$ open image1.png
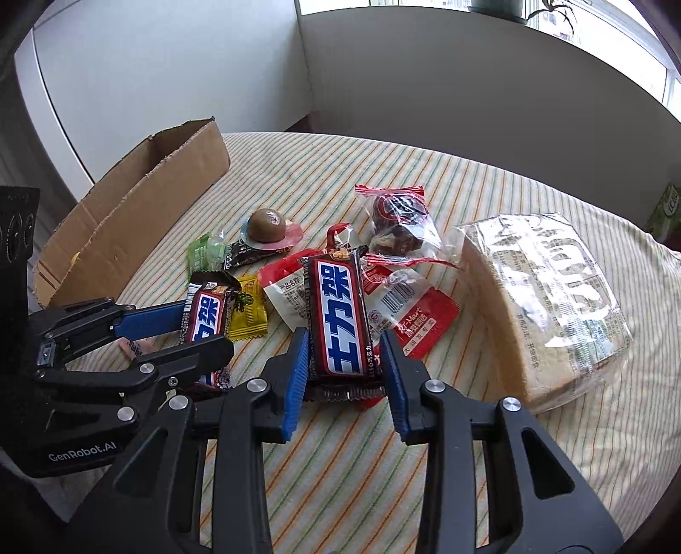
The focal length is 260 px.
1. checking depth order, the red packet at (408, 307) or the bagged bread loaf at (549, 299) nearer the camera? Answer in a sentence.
Depth-wise, of the red packet at (408, 307) and the bagged bread loaf at (549, 299), the nearer is the bagged bread loaf.
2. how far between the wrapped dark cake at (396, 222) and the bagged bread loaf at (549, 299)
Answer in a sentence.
The real-world distance between the wrapped dark cake at (396, 222) and the bagged bread loaf at (549, 299) is approximately 9.5 centimetres.
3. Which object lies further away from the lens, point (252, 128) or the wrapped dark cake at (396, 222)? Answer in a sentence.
Of point (252, 128) and the wrapped dark cake at (396, 222), the camera is farther from point (252, 128).
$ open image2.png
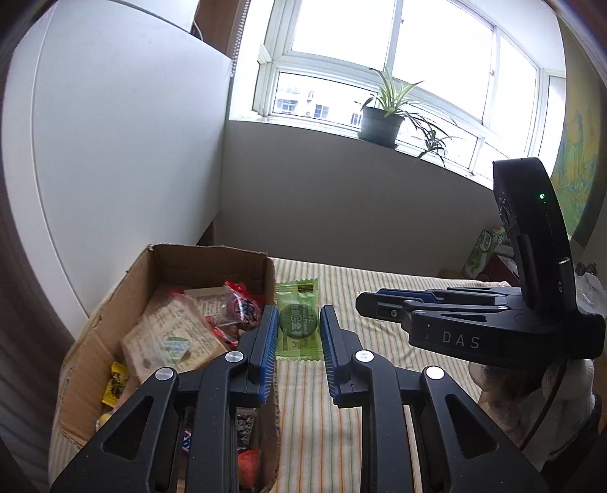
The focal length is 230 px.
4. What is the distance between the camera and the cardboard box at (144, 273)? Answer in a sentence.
The photo places the cardboard box at (144, 273) at a depth of 24.1 centimetres.
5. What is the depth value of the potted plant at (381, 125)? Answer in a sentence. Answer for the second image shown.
Looking through the camera, the potted plant at (381, 125) is about 62.5 centimetres away.
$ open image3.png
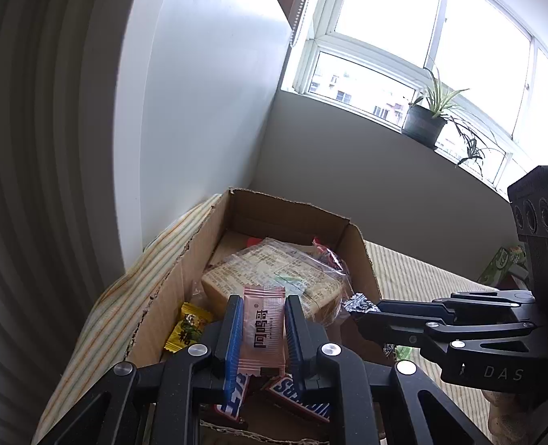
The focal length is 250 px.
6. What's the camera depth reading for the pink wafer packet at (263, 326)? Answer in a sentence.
The pink wafer packet at (263, 326) is at a depth of 10.9 centimetres.
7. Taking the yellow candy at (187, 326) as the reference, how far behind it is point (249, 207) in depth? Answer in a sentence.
The difference in camera distance, point (249, 207) minus the yellow candy at (187, 326), is 13.6 centimetres.
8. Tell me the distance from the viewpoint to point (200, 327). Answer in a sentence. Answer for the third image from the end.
The depth of point (200, 327) is 12.9 centimetres.
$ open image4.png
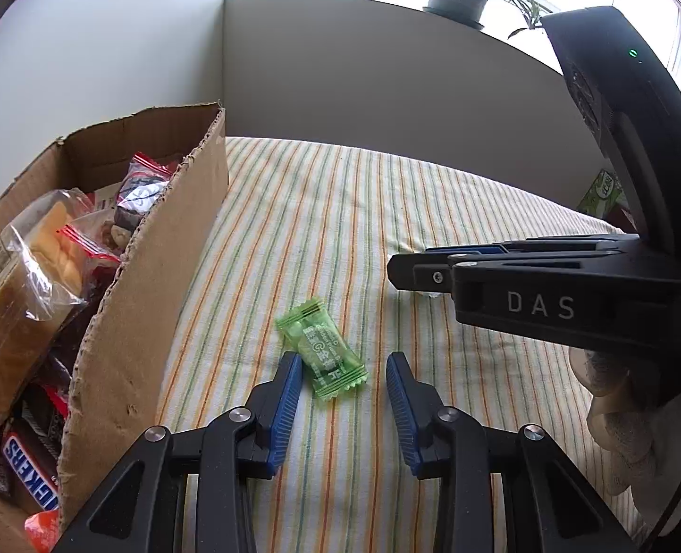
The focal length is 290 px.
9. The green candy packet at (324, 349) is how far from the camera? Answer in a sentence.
The z-distance from the camera to the green candy packet at (324, 349) is 12.4 centimetres.
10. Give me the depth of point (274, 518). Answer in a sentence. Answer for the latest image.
In camera coordinates, point (274, 518) has a depth of 7.7 centimetres.
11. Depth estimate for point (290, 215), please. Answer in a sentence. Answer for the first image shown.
Judging by eye, point (290, 215) is 20.3 centimetres from the camera.
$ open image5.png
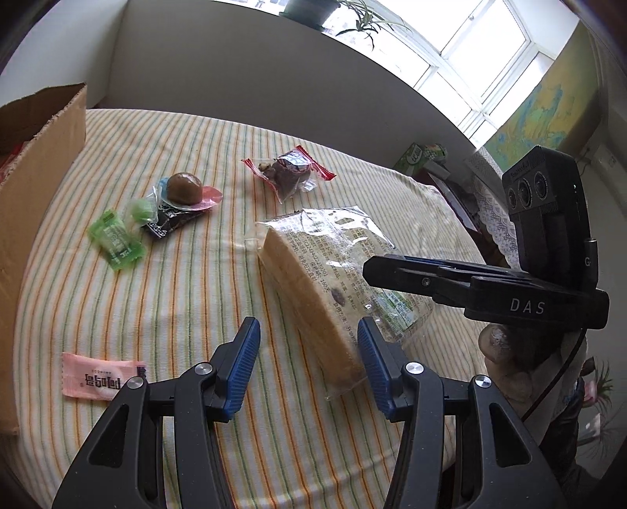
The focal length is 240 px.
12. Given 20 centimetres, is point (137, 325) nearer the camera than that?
Yes.
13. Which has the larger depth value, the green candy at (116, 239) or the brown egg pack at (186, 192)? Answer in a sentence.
Between the brown egg pack at (186, 192) and the green candy at (116, 239), the one that lies farther from the camera is the brown egg pack.
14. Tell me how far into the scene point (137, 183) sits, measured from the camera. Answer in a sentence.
The estimated depth of point (137, 183) from the camera is 14.5 centimetres.
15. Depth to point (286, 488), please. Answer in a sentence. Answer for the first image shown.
From the lens, point (286, 488) is about 9.1 centimetres away.
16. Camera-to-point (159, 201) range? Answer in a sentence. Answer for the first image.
Seen from the camera, point (159, 201) lies at a depth of 19.0 centimetres.
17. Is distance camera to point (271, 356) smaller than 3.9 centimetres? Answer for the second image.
No.
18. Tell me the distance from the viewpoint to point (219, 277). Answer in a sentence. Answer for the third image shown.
The camera sees point (219, 277) at a depth of 19.8 centimetres.
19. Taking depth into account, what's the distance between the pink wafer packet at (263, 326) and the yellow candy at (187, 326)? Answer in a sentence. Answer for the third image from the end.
A straight line from the pink wafer packet at (263, 326) to the yellow candy at (187, 326) would be 9.5 centimetres long.
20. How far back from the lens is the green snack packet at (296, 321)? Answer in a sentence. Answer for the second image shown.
In camera coordinates, the green snack packet at (296, 321) has a depth of 11.9 centimetres.
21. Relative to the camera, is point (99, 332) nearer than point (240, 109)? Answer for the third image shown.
Yes.
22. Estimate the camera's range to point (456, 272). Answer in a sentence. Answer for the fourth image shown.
The z-distance from the camera to point (456, 272) is 8.1 centimetres.
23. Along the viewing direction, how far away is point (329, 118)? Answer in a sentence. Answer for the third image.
The camera sees point (329, 118) at a depth of 69.5 centimetres.
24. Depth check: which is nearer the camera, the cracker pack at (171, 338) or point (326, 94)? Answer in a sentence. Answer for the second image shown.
Comparing how far the cracker pack at (171, 338) and point (326, 94) are from the camera, the nearer is the cracker pack at (171, 338).
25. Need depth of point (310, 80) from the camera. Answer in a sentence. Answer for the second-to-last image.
Seen from the camera, point (310, 80) lies at a depth of 53.0 centimetres.
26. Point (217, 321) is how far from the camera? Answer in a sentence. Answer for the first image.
From where the picture was taken, point (217, 321) is about 13.3 centimetres away.
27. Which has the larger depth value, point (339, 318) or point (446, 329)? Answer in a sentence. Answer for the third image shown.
Comparing point (339, 318) with point (446, 329), the object at greater depth is point (339, 318).
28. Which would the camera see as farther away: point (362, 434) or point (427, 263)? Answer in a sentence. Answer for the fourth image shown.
Comparing point (427, 263) and point (362, 434), the more distant object is point (427, 263).
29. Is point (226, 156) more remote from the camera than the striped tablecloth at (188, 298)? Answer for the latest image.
Yes.
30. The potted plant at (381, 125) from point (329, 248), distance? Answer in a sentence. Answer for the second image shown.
The estimated distance from point (329, 248) to the potted plant at (381, 125) is 47.0 centimetres.
